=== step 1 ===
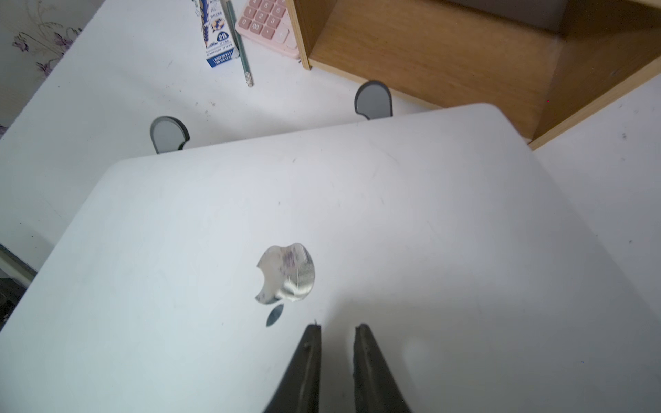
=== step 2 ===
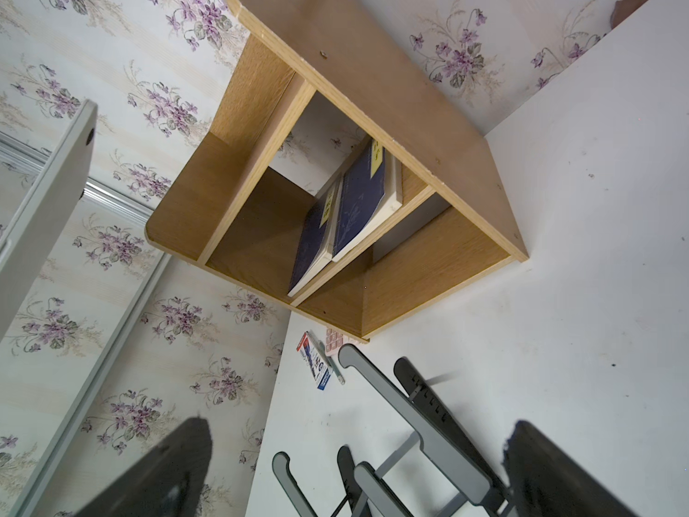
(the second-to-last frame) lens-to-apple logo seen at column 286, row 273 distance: 12.3 cm
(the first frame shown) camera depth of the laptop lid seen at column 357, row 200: 13.7 cm
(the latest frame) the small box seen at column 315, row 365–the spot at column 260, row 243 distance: 29.5 cm
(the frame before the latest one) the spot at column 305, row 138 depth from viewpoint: 16.9 cm
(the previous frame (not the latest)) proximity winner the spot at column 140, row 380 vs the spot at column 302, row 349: The spot at column 302, row 349
